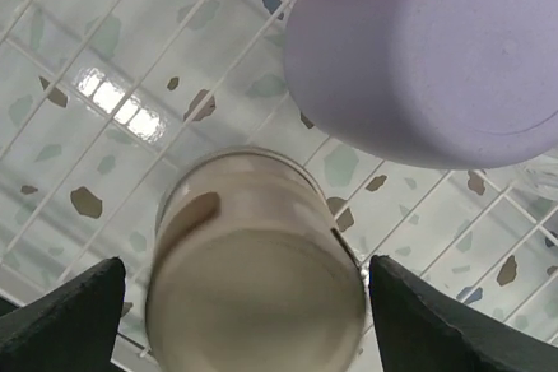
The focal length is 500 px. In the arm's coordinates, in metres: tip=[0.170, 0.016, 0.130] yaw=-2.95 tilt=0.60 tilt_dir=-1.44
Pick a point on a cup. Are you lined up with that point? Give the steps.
Cup: pixel (257, 301)
Where the gripper would land, going straight down: (248, 265)
Offset right in the image ≈ 0.002 m
Offset up in the image ≈ -0.005 m
Image right, in the arm's axes = (cos(yaw), sin(yaw)) = (cos(-2.95), sin(-2.95)) = (-0.982, -0.190)
Image up, in the arm's axes = (-sin(yaw), cos(yaw)) = (0.190, -0.982)
Move = offset right * image right + offset up * image up = 0.002 * (-0.982, -0.190) + (-0.005) * (0.190, -0.982) = (-0.003, 0.005) m
New position = tip + move = (0.170, 0.016) + (-0.003, 0.005) = (0.167, 0.021) m
Distance to move = sqrt((-0.003)^2 + 0.005^2) = 0.006 m
Lined up (within 0.02 m)? 0.006 < 0.02, so yes
